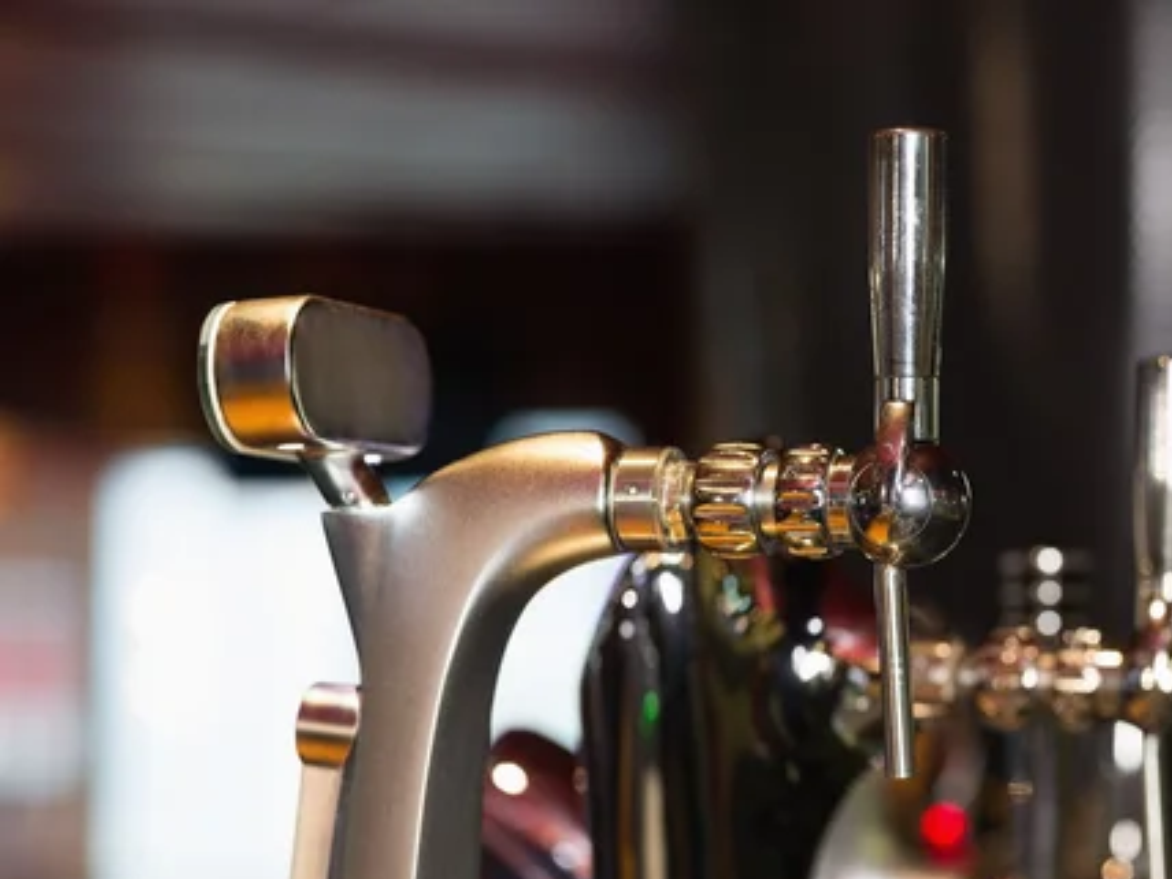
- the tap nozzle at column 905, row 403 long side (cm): 20.7
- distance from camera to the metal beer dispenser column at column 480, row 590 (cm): 113.2
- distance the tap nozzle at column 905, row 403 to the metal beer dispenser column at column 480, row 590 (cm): 16.5
